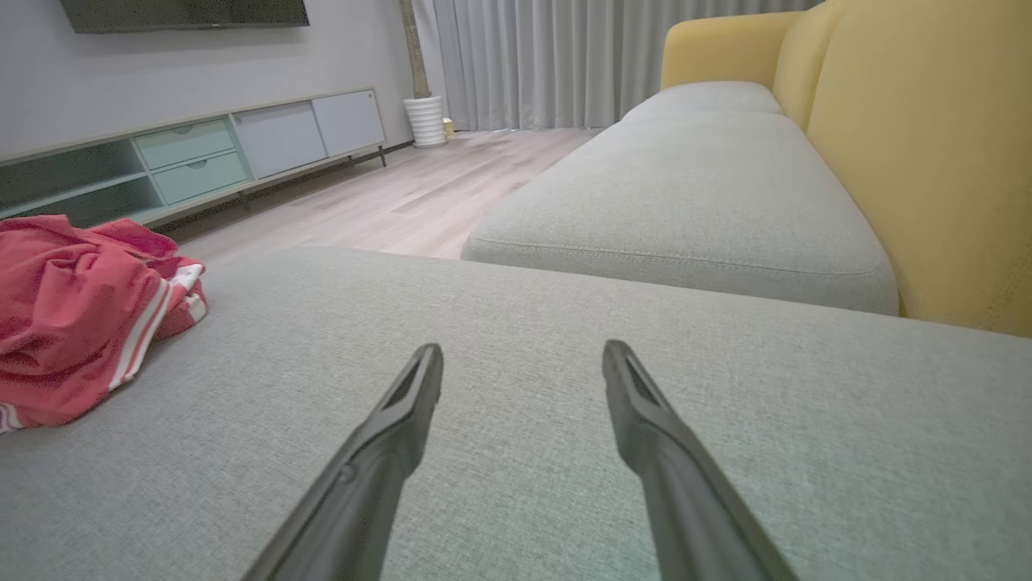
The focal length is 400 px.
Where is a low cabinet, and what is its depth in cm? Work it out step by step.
Pixel: (201, 152)
Endpoints: (180, 120), (199, 209)
Span in pixels = sqrt((199 - 180)^2 + (209 - 120)^2) = 91 px
Physical span: about 38.4 cm
Distance from the camera = focal length * physical span / span in pixels = 400 * 38.4 / 91 = 168.8 cm
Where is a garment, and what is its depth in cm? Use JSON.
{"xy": [72, 315], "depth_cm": 25.6}
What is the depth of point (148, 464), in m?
0.217
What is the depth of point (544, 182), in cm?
71.3
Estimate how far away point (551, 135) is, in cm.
333.1
